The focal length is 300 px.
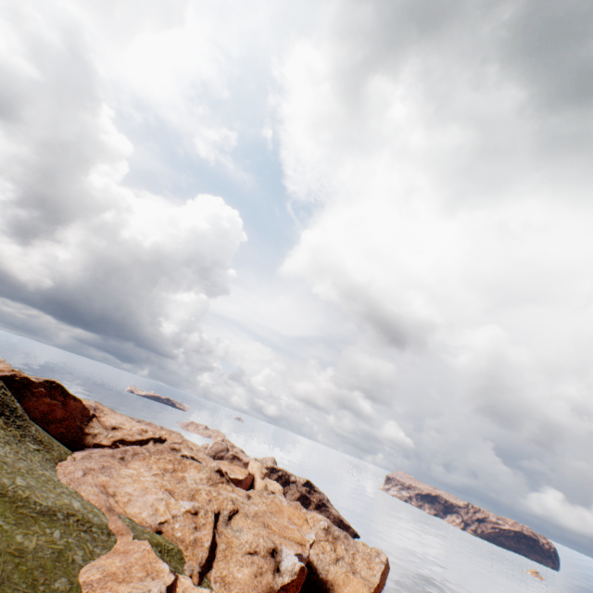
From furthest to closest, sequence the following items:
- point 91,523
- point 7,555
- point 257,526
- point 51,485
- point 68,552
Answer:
point 257,526 > point 51,485 > point 91,523 > point 68,552 > point 7,555

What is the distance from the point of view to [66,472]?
1355 inches

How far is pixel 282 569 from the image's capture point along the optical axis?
111 feet

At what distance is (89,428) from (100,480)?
30545 mm

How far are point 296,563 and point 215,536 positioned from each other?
1022 cm

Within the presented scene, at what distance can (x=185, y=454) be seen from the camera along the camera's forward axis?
62562 millimetres

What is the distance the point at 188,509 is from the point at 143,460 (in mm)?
19589

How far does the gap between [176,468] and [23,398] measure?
90.6ft

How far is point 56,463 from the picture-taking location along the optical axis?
36.3 m

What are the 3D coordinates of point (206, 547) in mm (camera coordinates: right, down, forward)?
(-10007, 27763, 32844)

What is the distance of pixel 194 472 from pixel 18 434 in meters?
31.3

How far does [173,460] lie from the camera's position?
57.8m

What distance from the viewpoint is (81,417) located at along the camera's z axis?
194 feet

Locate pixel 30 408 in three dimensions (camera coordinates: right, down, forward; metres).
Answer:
(-42.84, 17.96, 47.69)

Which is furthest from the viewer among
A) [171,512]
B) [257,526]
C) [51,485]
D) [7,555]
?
[257,526]

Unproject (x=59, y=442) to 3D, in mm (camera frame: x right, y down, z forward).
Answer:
(-37626, 23194, 47125)

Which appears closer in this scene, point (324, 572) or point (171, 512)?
point (171, 512)

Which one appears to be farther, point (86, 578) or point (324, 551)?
point (324, 551)

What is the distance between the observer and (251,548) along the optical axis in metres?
35.1

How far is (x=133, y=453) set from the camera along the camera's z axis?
51844 mm

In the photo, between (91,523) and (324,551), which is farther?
(324,551)

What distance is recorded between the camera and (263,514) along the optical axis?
48.0m

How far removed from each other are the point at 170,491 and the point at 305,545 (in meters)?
21.3
